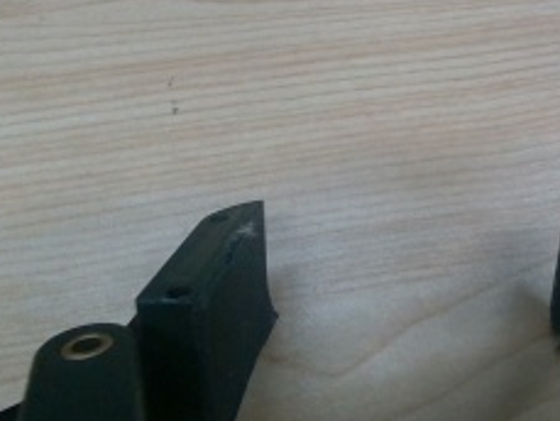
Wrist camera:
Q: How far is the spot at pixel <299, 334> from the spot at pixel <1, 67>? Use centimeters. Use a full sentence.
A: The 3D distance between the spot at pixel <299, 334> and the spot at pixel <1, 67> comes to 10.3 cm.
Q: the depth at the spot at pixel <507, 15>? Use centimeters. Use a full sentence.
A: Looking through the camera, the spot at pixel <507, 15> is about 13.5 cm away.
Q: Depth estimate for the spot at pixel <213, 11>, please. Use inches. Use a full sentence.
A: In camera coordinates, the spot at pixel <213, 11> has a depth of 5.8 in.
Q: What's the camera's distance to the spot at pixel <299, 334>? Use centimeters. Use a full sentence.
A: The z-distance from the camera to the spot at pixel <299, 334> is 10.3 cm.
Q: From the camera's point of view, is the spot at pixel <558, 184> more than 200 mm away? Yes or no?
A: No.
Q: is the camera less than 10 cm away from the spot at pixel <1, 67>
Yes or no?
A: No.
